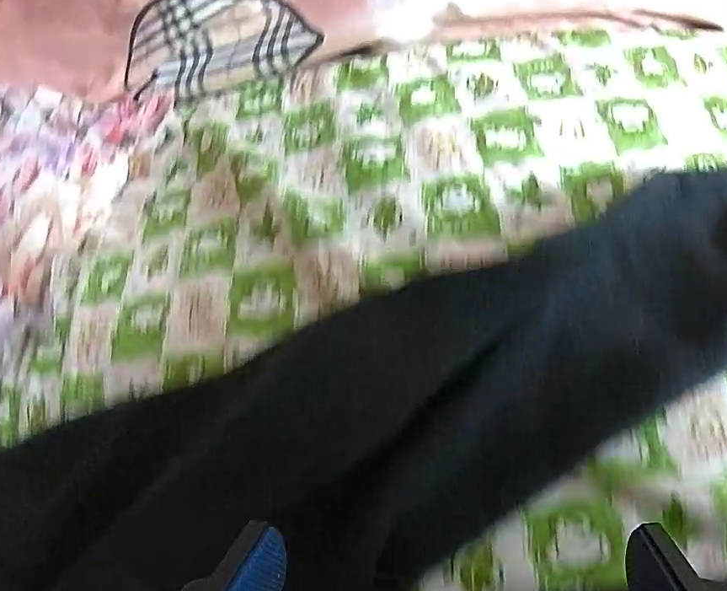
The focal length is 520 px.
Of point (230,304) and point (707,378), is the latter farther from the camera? no
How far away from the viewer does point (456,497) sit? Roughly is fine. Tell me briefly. Depth: 186 millimeters.
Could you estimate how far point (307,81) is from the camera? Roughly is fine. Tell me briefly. About 373 millimeters.
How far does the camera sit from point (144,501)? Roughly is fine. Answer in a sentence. The camera is 193 millimeters from point (144,501).
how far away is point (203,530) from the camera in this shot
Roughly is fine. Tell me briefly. Somewhere near 182 millimeters.
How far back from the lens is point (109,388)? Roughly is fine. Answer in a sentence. It's 269 millimeters away.
